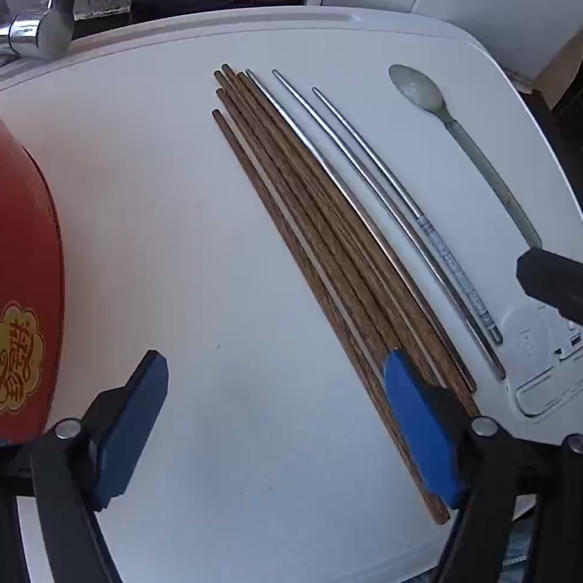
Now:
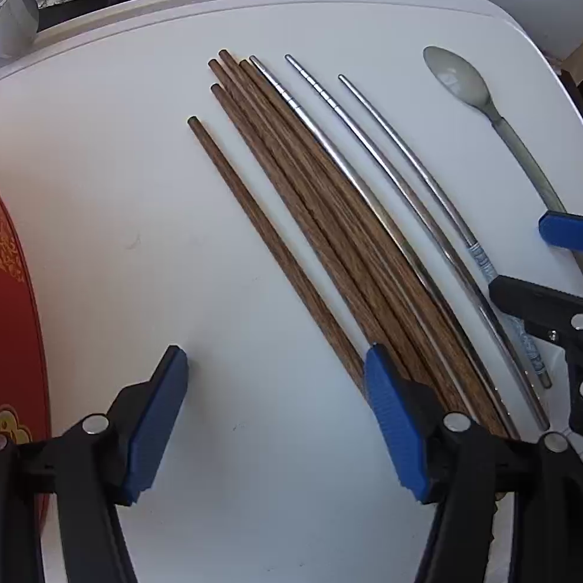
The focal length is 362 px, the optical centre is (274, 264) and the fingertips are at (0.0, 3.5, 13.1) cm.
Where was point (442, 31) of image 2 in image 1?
[407, 52]
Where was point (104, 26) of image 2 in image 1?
[127, 40]
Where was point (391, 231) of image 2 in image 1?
[359, 213]
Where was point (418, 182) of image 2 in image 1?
[378, 173]
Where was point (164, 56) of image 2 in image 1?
[178, 68]
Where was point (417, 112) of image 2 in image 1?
[379, 117]
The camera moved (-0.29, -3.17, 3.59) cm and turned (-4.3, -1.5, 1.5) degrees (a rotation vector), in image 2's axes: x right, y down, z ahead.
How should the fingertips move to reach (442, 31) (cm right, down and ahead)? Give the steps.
In image 1: (407, 52)
Lens distortion: too large to triangulate
Depth by eye: about 18.1 cm
Right of the camera: about 11.0 cm
Down from the camera: about -15.2 cm
Offset = (right, down, depth) - fingertips = (11.0, -15.2, 18.1) - (0.0, 3.5, 13.1) = (11.0, -18.7, 5.0) cm
Would closing now pinch that exact spot? no
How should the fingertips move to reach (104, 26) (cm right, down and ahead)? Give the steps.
In image 1: (127, 40)
Lens distortion: too large to triangulate
Depth by eye: about 16.4 cm
Right of the camera: about -10.2 cm
Down from the camera: about -14.3 cm
Offset = (right, down, depth) - fingertips = (-10.2, -14.3, 16.4) - (0.0, 3.5, 13.1) = (-10.2, -17.8, 3.3) cm
Would closing now pinch that exact spot? no
